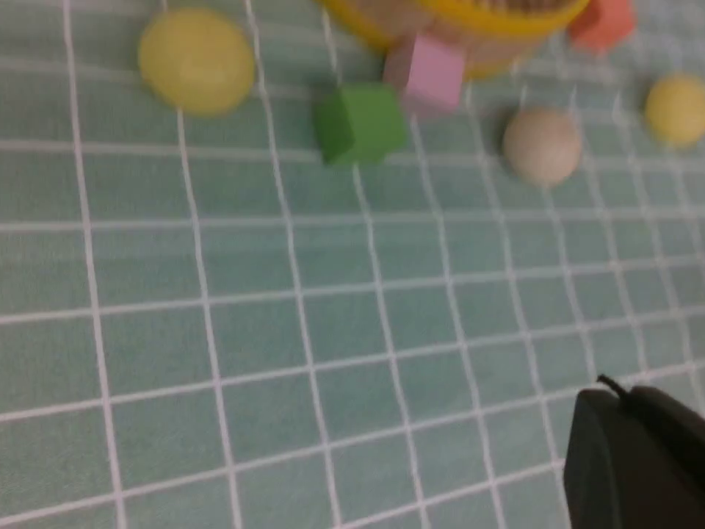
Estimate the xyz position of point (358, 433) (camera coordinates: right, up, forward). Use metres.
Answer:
(0.003, -0.084, 0.331)

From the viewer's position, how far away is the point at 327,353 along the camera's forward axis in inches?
13.14

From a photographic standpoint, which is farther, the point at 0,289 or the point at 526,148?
the point at 526,148

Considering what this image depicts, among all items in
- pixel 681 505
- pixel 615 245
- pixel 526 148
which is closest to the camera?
pixel 681 505

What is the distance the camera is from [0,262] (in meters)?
0.275

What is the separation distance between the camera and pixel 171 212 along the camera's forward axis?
1.031ft

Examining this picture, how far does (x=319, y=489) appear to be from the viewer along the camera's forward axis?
1.032 ft

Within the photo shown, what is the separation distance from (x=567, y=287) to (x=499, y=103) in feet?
0.424

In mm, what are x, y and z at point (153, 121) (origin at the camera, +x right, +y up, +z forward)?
(-96, 69, 323)

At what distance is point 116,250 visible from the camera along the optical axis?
298 millimetres

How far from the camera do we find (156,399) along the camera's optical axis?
290mm

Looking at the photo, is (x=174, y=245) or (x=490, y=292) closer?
(x=174, y=245)

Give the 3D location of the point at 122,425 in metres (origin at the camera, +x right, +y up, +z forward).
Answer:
(-0.097, -0.068, 0.281)

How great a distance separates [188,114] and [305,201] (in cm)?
7.3

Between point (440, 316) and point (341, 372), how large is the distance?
7.2 centimetres

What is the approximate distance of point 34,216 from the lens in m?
0.285

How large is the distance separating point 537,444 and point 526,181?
164 millimetres

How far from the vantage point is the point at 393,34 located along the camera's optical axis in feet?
1.297

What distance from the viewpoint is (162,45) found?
0.308m

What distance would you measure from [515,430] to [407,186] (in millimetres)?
153

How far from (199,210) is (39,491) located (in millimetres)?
139

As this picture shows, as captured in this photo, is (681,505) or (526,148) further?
(526,148)

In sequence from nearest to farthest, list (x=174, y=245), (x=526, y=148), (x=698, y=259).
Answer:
(x=174, y=245), (x=526, y=148), (x=698, y=259)
